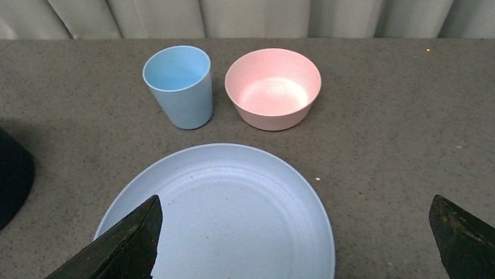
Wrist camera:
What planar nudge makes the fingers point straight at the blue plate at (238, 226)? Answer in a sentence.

It needs 1.3 inches to the left and 7.0 inches down.

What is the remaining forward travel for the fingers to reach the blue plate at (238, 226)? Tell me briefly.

Approximately 6.3 inches.

